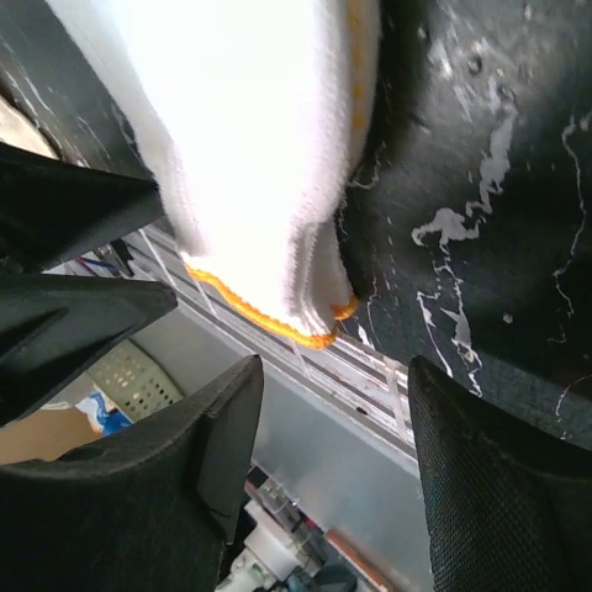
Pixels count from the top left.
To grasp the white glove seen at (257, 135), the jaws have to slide left.
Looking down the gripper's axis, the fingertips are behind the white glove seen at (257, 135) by 2.3 cm.
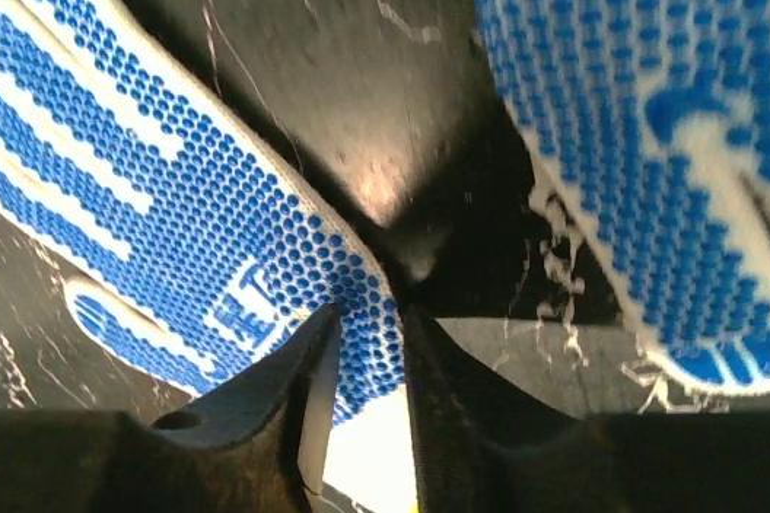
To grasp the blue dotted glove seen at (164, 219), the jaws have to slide left.
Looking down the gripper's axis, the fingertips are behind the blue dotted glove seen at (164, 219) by 2.9 cm.
